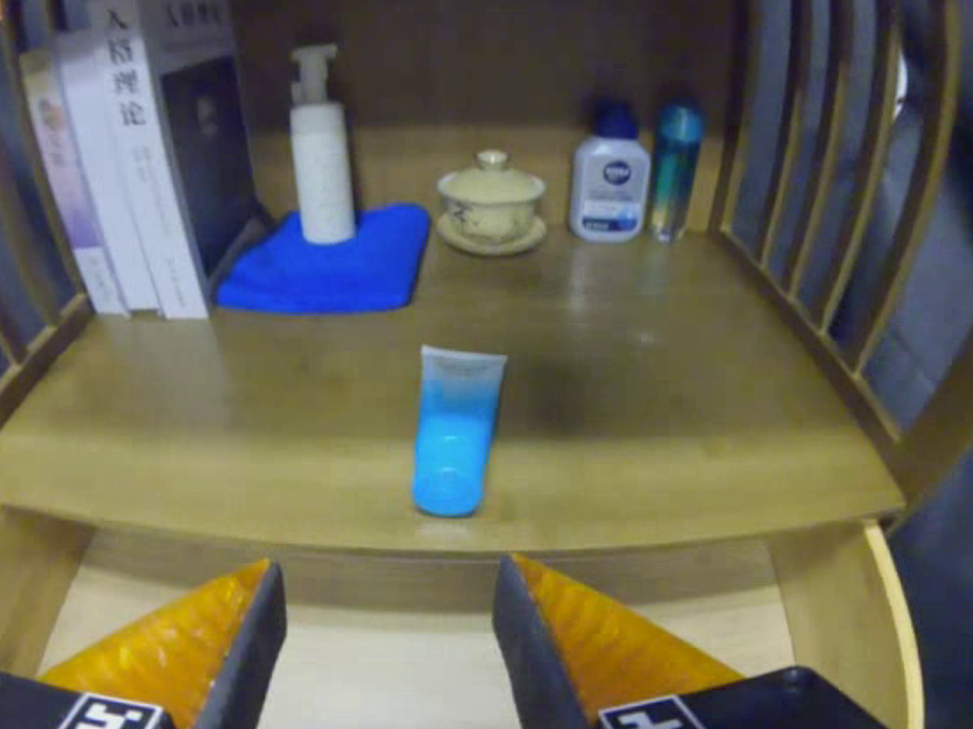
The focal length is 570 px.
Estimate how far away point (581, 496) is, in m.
0.234
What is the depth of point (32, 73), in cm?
26.7
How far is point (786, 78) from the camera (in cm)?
29.0
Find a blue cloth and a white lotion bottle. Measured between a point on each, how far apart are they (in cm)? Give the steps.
Blue cloth: pixel (295, 278), depth ≈ 39.2 cm
White lotion bottle: pixel (320, 122), depth ≈ 39.7 cm
Difference in the image plane ≈ 14.0 cm
Depth difference = 39.7 − 39.2 = 0.5 cm
Distance = √(difference in the image plane² + depth difference²) = √(14.0² + 0.5²) = 14.0 cm
